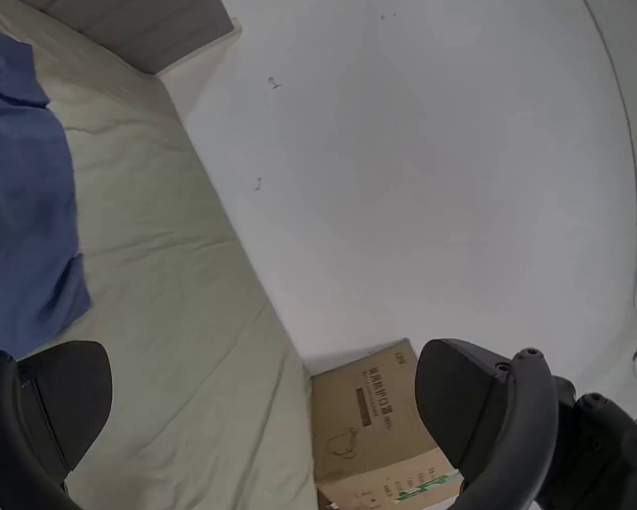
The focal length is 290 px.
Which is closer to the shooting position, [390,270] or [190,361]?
[190,361]

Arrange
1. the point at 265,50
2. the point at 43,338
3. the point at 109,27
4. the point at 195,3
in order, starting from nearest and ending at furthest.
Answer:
1. the point at 43,338
2. the point at 109,27
3. the point at 195,3
4. the point at 265,50

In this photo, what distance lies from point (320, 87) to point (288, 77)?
0.424 feet

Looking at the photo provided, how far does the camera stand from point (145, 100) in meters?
0.655

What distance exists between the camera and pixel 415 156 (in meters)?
1.082

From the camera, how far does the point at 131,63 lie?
0.648 m

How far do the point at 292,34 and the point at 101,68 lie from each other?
74.1cm

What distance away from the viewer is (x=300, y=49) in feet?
2.996

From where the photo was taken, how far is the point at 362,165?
1075 millimetres

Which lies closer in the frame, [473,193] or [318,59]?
[318,59]

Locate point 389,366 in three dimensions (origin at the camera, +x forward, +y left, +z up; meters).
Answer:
(1.231, -0.324, -0.496)

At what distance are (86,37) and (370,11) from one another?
1.031 metres

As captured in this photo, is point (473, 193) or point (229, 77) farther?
point (473, 193)

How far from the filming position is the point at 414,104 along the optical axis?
1.016 metres

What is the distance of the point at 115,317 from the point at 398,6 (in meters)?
1.388

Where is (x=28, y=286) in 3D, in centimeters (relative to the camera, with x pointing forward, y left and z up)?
(19.6, 29.4, -4.9)

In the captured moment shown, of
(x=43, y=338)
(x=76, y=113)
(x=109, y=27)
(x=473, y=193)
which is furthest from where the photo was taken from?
(x=473, y=193)

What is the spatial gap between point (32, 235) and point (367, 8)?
4.231 ft

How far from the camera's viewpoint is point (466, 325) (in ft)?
4.417

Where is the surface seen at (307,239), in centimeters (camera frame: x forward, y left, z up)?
(114.5, 4.4, 5.9)

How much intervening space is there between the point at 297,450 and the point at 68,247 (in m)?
0.834

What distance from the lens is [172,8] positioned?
1.688ft

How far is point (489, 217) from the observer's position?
118.8 centimetres
